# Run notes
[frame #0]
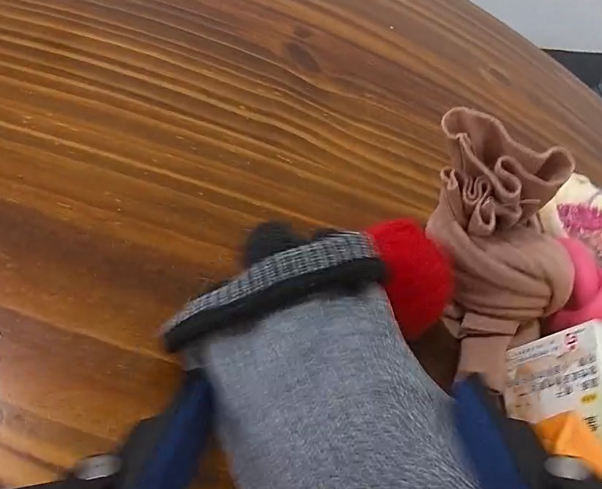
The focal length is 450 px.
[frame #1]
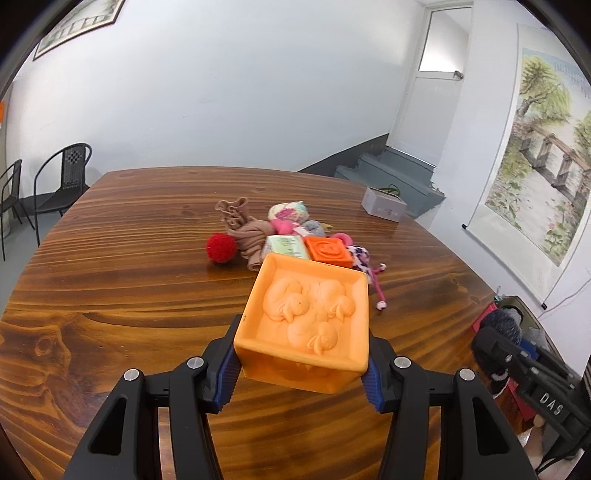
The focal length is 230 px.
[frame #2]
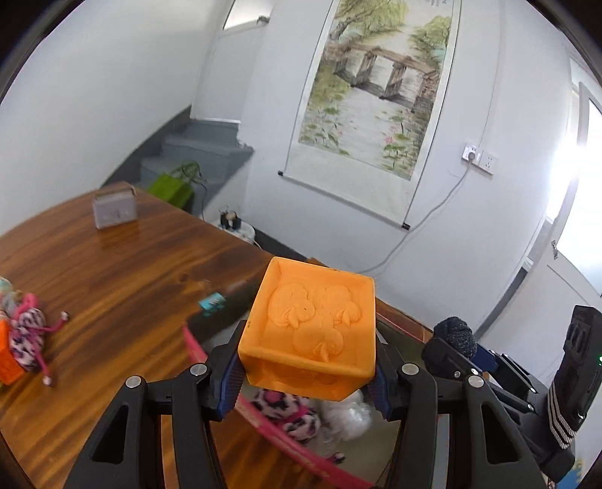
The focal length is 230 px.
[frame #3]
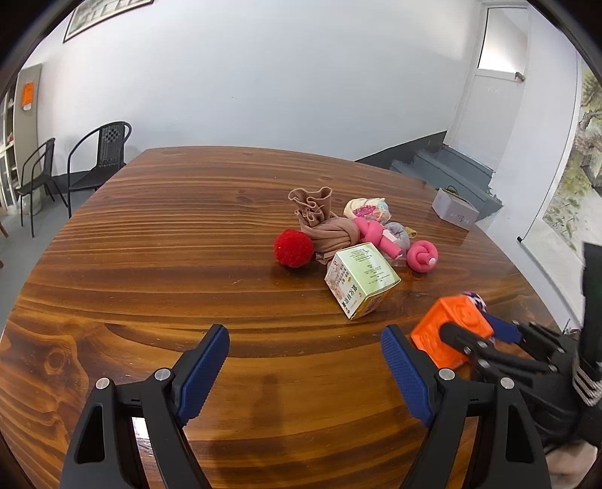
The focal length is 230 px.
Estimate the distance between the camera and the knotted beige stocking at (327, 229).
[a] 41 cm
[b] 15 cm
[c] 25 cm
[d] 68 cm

[c]

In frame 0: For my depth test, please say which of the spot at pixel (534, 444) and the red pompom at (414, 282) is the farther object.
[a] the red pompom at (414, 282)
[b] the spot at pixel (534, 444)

[a]

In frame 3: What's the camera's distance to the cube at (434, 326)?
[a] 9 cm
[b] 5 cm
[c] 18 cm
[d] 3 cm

[c]

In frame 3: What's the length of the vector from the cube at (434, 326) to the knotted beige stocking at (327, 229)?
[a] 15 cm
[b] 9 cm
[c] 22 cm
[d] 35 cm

[a]

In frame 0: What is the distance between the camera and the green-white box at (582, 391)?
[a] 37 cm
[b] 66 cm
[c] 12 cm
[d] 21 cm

[c]

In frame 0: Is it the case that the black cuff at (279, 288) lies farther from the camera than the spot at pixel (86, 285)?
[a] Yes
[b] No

[b]

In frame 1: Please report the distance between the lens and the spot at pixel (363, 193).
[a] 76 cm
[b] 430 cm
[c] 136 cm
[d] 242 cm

[a]

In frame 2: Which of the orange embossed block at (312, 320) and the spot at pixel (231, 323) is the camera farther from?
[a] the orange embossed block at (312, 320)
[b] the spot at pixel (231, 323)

[b]

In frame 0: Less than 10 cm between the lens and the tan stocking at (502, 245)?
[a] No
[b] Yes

[a]

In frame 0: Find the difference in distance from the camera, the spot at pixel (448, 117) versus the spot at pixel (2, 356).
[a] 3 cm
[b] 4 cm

[b]

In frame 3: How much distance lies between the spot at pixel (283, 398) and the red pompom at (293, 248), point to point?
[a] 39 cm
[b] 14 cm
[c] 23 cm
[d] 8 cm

[b]

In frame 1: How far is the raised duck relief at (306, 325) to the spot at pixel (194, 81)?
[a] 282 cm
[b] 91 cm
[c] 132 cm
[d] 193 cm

[d]

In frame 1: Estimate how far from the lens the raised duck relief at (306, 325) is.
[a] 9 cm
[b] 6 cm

[a]

